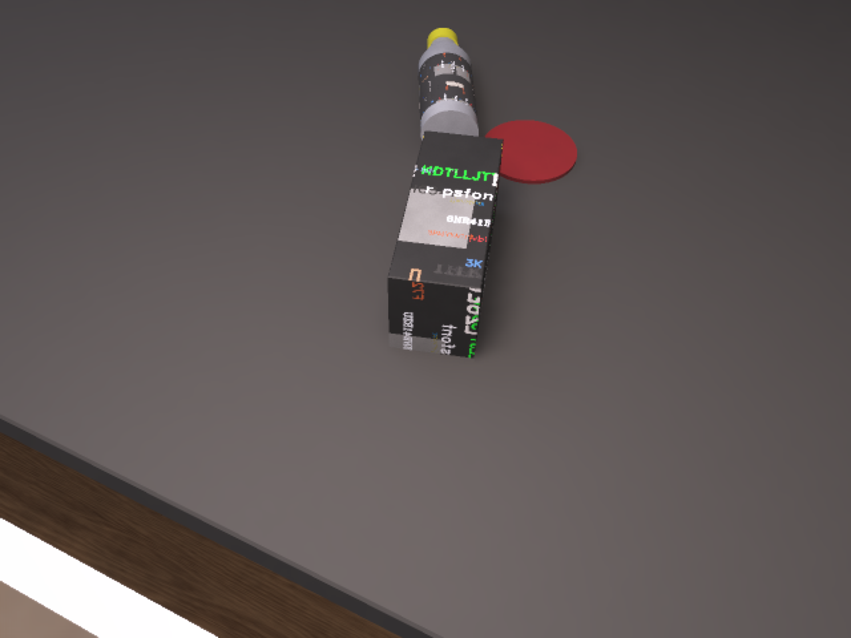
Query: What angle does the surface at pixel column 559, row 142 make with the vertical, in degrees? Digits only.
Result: 90
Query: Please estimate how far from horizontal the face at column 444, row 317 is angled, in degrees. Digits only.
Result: 90
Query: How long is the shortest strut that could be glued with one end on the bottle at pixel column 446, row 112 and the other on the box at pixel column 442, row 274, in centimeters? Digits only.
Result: 6
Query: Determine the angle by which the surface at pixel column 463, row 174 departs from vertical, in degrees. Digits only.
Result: 90
